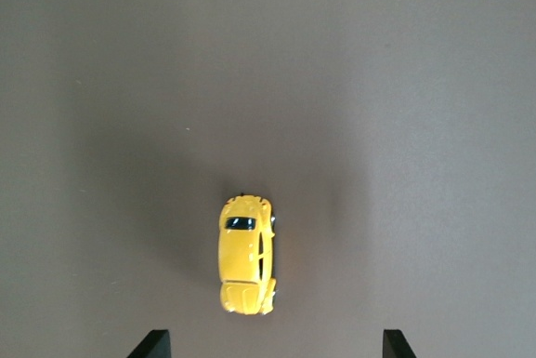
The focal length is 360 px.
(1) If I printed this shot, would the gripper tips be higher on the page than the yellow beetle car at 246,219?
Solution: No.
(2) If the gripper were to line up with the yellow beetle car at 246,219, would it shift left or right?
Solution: Left.
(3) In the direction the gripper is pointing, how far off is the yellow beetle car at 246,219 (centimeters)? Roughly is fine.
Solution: Roughly 13 cm ahead of the tips.
